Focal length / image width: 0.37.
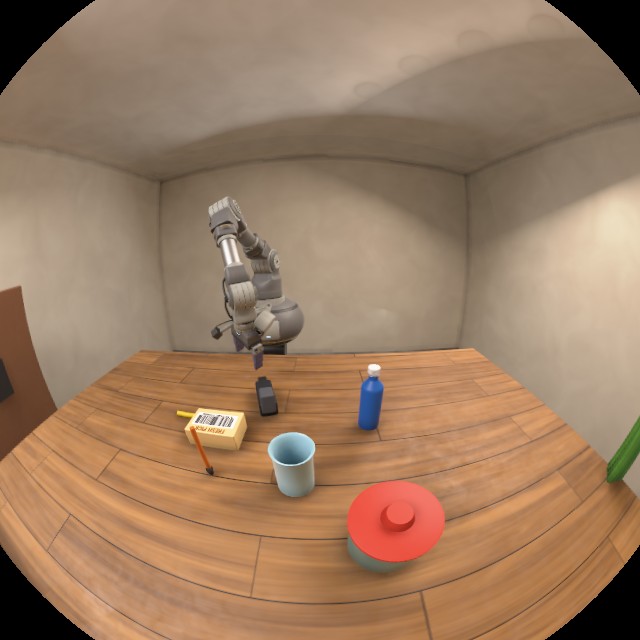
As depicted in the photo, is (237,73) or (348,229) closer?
(237,73)

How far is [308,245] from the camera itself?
2.529 meters

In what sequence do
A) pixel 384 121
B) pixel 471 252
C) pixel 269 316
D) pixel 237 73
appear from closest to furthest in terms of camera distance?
1. pixel 269 316
2. pixel 237 73
3. pixel 384 121
4. pixel 471 252

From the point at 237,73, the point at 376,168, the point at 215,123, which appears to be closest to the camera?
the point at 237,73

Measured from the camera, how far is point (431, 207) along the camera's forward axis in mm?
2378

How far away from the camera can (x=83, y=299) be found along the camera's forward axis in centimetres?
133.3

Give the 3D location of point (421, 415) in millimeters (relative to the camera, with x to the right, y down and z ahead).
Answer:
(279, 262, 571)

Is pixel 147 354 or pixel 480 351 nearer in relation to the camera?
pixel 147 354

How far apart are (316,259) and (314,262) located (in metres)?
0.041

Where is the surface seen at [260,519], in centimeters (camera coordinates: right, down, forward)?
(-10.3, 34.7, 29.7)

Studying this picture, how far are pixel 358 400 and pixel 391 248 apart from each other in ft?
7.412

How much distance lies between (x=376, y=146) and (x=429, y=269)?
1540 mm

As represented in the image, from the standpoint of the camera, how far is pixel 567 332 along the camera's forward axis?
109.1 centimetres

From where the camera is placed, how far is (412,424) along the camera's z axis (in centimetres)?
54.0

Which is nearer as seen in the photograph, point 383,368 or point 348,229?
point 383,368

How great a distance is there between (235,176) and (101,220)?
5.185 ft

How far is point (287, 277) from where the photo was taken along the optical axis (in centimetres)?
263.0

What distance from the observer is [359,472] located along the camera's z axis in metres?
0.409

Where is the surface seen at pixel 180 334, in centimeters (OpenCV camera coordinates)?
(-190.3, 19.8, 282.9)

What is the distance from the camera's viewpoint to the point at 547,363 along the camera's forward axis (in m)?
1.297

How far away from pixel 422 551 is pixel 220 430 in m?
0.456

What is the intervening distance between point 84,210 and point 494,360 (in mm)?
4356

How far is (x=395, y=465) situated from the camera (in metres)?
0.417
